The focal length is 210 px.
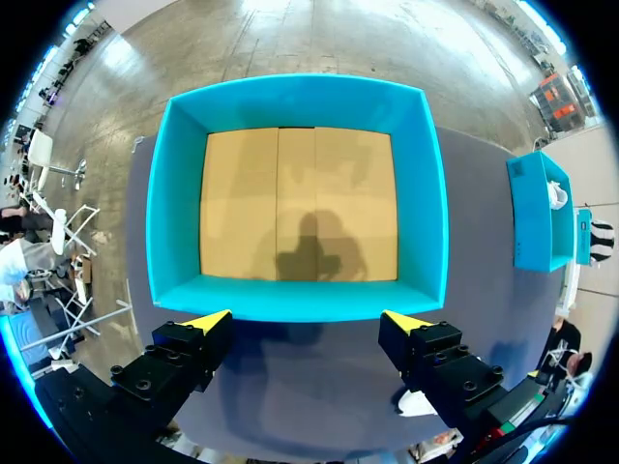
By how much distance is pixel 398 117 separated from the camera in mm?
273

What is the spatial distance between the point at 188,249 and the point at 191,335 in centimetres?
27.7

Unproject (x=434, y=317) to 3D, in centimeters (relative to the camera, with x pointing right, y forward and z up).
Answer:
(26.5, 34.4, -16.9)

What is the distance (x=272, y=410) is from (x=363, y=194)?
0.51m

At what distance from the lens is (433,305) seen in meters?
0.20

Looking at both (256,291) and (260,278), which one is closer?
(256,291)

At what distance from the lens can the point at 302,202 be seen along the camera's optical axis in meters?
0.34

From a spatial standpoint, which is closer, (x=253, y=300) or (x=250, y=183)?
(x=253, y=300)

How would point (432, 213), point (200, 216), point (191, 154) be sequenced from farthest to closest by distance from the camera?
point (200, 216)
point (191, 154)
point (432, 213)

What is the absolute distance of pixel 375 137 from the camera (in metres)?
0.34

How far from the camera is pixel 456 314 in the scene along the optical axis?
0.34 meters

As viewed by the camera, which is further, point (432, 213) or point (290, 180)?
point (290, 180)

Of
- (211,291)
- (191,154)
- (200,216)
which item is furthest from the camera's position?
(200,216)

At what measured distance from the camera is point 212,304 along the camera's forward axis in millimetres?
216

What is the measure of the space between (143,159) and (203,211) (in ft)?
0.78

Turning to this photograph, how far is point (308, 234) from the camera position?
1.105ft

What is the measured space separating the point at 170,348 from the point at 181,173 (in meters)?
0.29

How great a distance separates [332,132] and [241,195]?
0.20 m

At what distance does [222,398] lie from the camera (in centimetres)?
34.1

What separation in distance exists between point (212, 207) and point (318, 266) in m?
0.21

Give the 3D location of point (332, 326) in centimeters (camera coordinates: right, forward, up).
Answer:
(4.4, 34.3, -16.1)

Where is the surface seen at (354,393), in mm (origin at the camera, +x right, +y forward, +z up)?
(102, 344, -345)

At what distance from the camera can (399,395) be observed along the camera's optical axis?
34.5cm
